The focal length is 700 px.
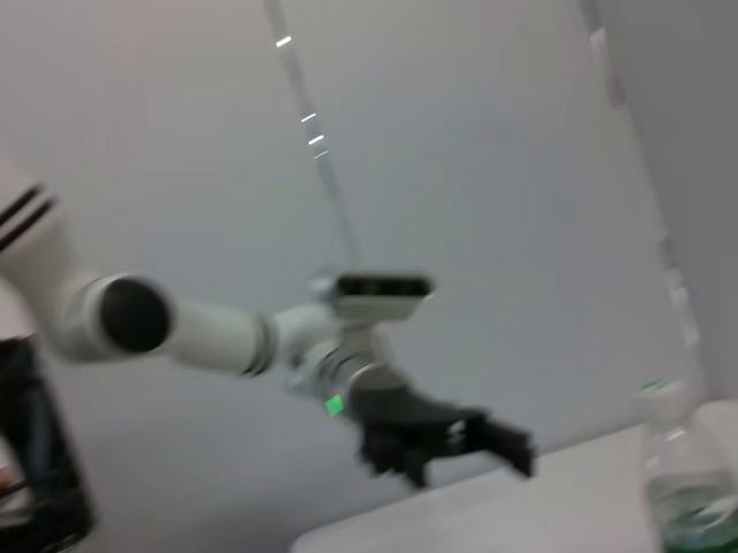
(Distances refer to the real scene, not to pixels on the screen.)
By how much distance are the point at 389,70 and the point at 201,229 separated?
313mm

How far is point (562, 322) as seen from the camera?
3.058 ft

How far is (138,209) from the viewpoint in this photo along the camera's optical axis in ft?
2.848

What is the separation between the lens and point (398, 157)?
0.900 m

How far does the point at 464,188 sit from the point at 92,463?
1.908ft

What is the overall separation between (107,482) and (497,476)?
488 millimetres

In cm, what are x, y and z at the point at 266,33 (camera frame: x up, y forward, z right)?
(30.5, 87.8, -13.7)

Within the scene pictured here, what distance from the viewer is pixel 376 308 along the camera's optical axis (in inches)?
23.44

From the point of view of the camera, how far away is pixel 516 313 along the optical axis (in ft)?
3.036

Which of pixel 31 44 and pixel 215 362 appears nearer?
pixel 215 362

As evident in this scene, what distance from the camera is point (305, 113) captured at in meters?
0.884

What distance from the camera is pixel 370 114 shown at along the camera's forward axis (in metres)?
0.894

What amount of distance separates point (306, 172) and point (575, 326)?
1.347ft

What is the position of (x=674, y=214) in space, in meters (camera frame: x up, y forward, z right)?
(0.082, 0.906, 0.382)

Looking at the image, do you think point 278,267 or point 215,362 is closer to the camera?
point 215,362

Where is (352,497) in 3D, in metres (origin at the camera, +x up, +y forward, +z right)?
(-0.283, 0.904, -0.032)

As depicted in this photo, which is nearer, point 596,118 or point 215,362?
point 215,362

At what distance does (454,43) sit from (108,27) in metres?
0.428

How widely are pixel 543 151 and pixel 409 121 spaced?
0.594ft

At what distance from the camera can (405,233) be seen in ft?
2.971

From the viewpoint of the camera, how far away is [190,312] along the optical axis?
54.4 cm
